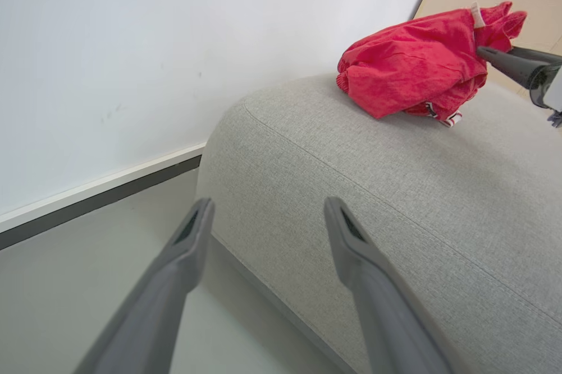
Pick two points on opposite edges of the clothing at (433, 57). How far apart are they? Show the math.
Real size ≈ 13.9 cm
Endpoints: (424, 17), (448, 120)
Apparent size = √((448 - 424)² + (120 - 17)²) = 106 px
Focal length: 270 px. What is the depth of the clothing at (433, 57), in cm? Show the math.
Depth = focal length · real size / apparent size = 270 · 13.9 / 106 = 35.4 cm
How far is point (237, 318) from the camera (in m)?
0.484
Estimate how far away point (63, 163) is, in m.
0.468
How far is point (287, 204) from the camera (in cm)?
34.3
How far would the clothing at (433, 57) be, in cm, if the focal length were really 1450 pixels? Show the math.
Depth = focal length · real size / apparent size = 1450 · 13.9 / 106 = 190.1 cm
